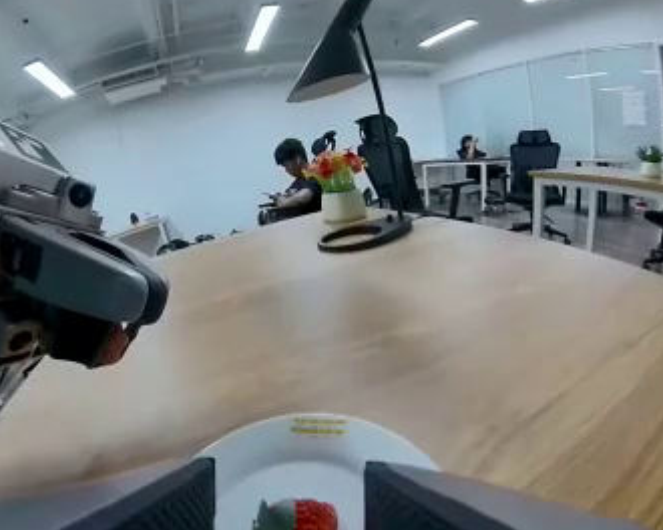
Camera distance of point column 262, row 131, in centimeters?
507.7 cm or so.
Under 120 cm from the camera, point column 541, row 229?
nope
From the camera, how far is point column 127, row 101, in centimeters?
That's 416.0 cm.
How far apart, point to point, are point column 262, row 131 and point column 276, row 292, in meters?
The distance is about 5.345 m.
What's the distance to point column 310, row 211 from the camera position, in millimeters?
Maybe 2069 mm.
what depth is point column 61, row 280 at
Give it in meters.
I'd say 0.109 m.
